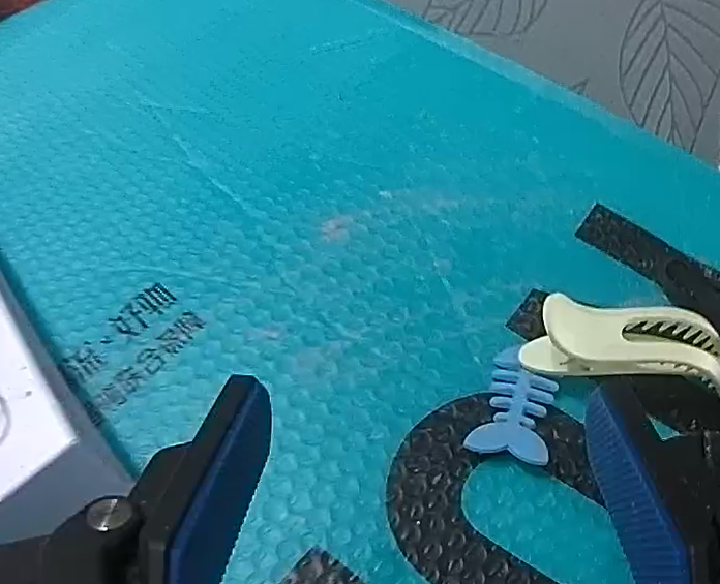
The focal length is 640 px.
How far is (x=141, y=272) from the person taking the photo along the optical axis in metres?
0.264

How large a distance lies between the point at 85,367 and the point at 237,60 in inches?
7.77

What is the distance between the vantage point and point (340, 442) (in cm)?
22.2

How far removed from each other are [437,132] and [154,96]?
157 millimetres

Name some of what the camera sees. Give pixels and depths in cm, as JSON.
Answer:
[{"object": "teal mat", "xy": [269, 163], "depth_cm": 30.0}]

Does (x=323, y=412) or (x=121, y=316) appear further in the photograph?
(x=121, y=316)

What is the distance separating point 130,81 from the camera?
0.333 meters

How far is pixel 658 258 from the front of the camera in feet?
0.872

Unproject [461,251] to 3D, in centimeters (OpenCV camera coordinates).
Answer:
(4.4, -1.7, 27.1)

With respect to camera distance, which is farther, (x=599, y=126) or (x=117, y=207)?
(x=599, y=126)

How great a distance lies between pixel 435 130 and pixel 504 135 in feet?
0.117

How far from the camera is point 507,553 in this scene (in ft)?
0.650

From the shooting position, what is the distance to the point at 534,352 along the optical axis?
230 mm

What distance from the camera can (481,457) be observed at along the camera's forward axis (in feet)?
0.718

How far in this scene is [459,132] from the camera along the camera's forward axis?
310mm

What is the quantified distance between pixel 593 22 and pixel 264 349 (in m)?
0.333

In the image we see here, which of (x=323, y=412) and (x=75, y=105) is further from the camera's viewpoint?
(x=75, y=105)

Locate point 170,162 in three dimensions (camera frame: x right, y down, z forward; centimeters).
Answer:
(-9.5, -6.2, 30.0)
